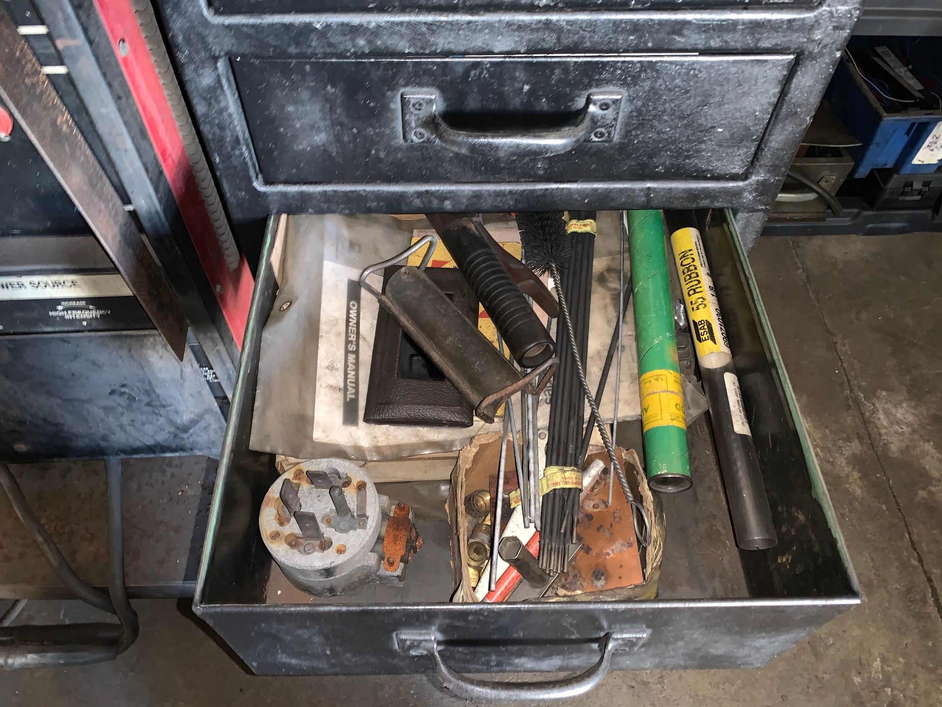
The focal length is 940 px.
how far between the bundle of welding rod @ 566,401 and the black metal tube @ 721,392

approximately 12.9 cm

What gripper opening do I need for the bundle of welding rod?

approximately 2.6 cm

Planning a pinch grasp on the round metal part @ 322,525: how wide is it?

approximately 9.5 cm

